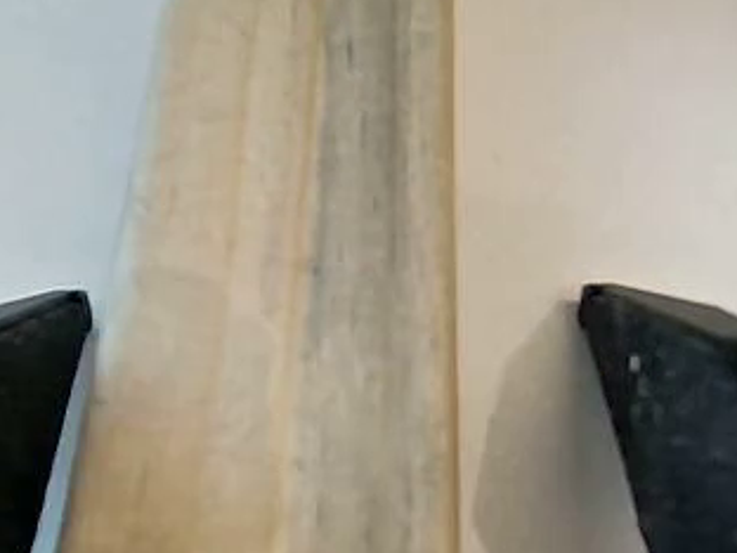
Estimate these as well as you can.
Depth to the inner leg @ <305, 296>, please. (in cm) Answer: roughly 8.8 cm
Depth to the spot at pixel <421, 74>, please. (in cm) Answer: roughly 9.9 cm
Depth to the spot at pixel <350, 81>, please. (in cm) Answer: roughly 9.9 cm
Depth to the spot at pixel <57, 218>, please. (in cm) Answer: roughly 10.6 cm
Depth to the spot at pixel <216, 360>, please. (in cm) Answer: roughly 8.5 cm
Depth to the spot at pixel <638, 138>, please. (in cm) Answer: roughly 11.3 cm
